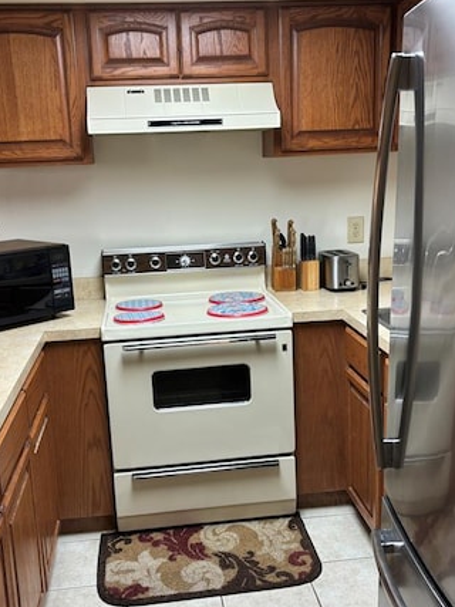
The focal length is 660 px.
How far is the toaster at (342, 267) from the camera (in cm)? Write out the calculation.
Endpoints: (339, 249), (339, 291)
Real size ~ 18.2 cm
Apparent size = 291 - 249 = 42 px
Distance from the camera = focal length * real size / apparent size = 660 * 18.2 / 42 = 286.0 cm
